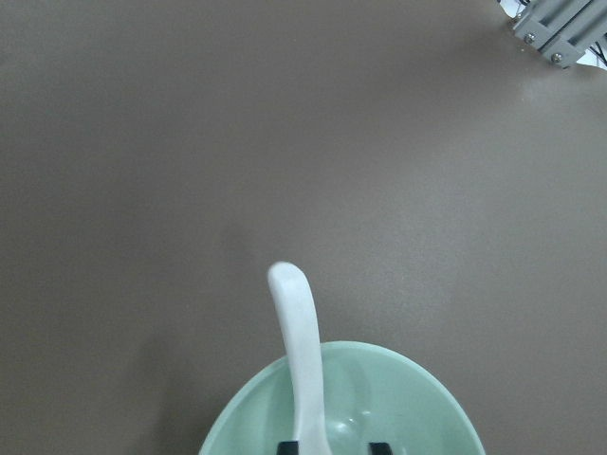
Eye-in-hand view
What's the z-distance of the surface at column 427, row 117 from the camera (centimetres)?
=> 35.0 centimetres.
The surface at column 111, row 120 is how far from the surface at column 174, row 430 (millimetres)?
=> 180 millimetres.
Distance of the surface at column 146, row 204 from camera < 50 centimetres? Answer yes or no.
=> Yes.
